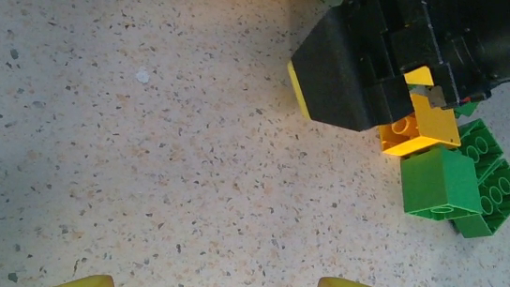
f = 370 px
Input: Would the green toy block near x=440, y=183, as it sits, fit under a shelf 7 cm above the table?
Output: yes
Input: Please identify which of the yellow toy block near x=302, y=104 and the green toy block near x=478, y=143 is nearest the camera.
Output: yellow toy block
